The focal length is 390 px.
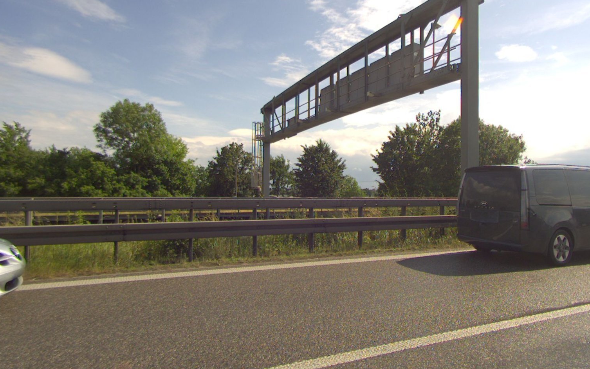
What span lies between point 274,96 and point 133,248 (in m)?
21.4

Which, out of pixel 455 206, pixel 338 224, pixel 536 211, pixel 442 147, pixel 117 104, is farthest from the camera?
pixel 442 147

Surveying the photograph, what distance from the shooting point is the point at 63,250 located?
714cm

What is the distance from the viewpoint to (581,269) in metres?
6.88

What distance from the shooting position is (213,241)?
823 centimetres

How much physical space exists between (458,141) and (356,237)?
532 centimetres

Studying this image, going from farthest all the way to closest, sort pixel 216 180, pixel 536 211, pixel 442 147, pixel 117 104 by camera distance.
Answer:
1. pixel 216 180
2. pixel 442 147
3. pixel 117 104
4. pixel 536 211

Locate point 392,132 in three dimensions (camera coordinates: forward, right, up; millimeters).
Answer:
(41299, 10583, 5421)

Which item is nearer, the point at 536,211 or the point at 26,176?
the point at 536,211

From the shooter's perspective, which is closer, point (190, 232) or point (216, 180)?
point (190, 232)

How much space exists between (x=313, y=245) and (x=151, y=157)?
28.6 meters

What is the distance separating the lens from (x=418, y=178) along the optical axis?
40195 millimetres

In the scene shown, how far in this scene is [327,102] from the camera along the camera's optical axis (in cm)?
2179

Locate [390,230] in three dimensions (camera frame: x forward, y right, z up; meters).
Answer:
(10.22, 2.57, -1.18)

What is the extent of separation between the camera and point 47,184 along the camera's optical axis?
28053 mm

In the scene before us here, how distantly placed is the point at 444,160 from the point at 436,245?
36.9m

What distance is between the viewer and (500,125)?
41.9m

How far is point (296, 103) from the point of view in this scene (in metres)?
23.8

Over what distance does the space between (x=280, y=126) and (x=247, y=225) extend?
1876cm

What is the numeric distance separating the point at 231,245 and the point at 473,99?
8.83 meters

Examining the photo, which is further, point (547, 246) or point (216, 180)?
point (216, 180)

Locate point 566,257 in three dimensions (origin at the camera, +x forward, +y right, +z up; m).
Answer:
(7.73, 5.63, -1.46)

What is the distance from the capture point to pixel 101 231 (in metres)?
6.81
